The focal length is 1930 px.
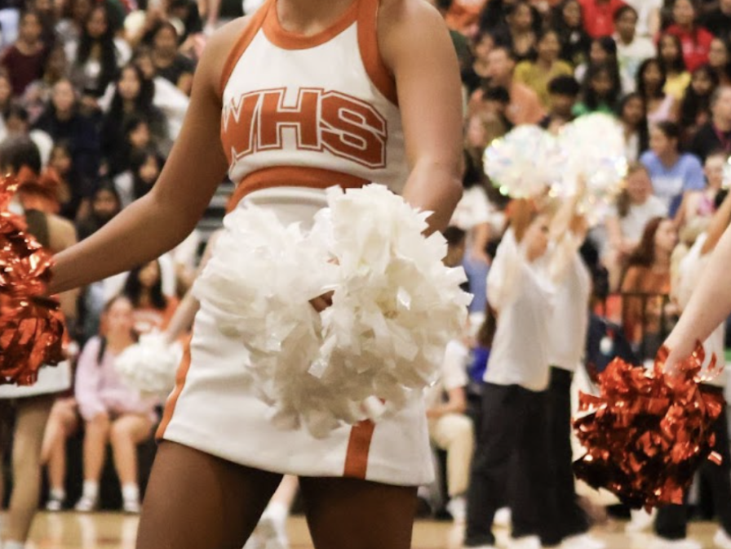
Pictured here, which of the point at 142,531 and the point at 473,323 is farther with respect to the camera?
the point at 473,323

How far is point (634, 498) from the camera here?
3078 millimetres

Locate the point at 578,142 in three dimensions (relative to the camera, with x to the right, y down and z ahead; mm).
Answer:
(938, -580, 8438)

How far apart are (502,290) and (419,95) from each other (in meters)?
5.56

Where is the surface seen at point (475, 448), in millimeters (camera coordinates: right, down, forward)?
(534, 844, 9397)

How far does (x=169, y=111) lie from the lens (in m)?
12.7

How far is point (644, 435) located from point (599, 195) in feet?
18.1

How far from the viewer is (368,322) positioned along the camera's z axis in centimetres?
230

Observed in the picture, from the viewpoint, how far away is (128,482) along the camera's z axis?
10060 mm

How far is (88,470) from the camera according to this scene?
10.1m

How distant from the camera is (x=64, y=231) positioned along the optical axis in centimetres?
714

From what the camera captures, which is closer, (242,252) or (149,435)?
(242,252)

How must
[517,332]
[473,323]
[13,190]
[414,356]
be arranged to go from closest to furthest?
[414,356] → [13,190] → [517,332] → [473,323]

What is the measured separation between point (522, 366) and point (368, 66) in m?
5.59

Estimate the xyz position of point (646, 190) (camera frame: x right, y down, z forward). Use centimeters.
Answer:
(165, -49, 1123)

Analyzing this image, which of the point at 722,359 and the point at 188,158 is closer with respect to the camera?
the point at 188,158

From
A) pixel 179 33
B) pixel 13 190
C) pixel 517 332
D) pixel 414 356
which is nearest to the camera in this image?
pixel 414 356

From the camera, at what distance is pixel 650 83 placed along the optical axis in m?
12.8

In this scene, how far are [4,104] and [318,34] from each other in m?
10.1

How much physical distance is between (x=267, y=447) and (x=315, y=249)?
428 mm

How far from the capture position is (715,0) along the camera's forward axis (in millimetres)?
14937

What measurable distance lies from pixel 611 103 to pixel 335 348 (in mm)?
10474

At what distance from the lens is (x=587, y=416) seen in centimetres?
312
